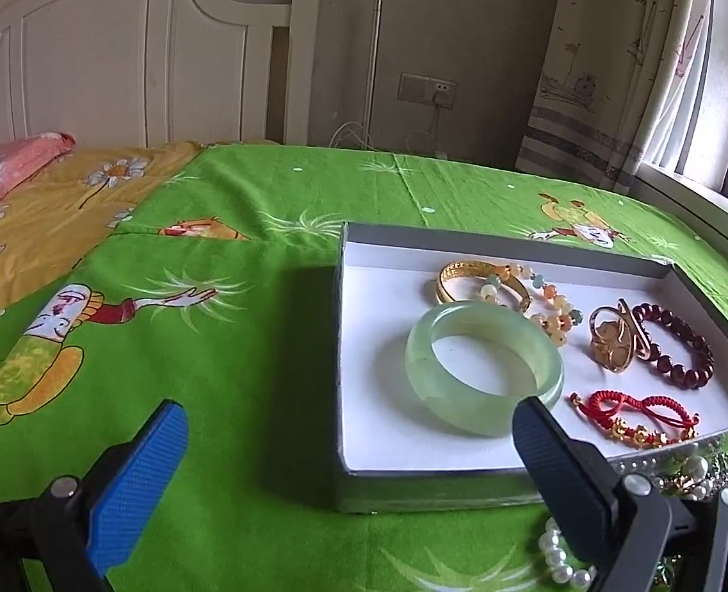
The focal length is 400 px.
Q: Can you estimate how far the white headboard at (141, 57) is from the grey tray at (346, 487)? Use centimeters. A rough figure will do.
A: 130 centimeters
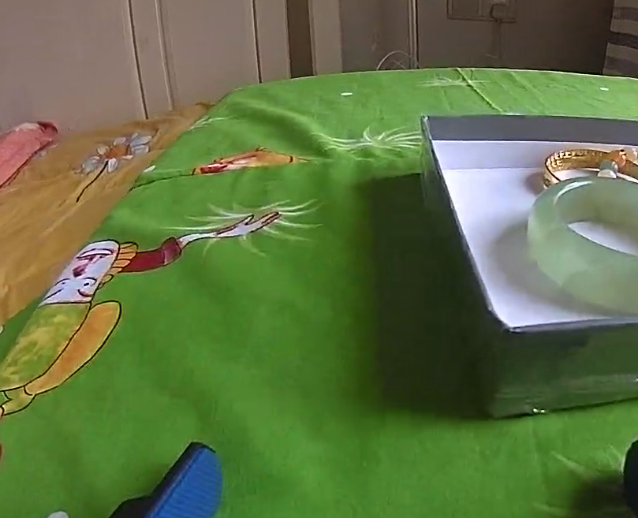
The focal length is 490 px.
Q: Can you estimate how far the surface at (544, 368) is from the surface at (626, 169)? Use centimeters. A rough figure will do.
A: 18 centimeters
